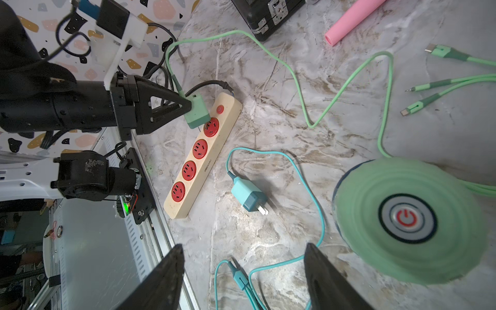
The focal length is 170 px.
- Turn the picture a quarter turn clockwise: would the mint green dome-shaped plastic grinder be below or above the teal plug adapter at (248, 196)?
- Below.
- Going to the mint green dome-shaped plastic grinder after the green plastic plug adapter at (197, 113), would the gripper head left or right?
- Right.
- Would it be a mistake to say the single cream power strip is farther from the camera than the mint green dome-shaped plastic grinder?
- No.
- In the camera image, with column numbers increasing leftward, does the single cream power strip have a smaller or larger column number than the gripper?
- Larger.
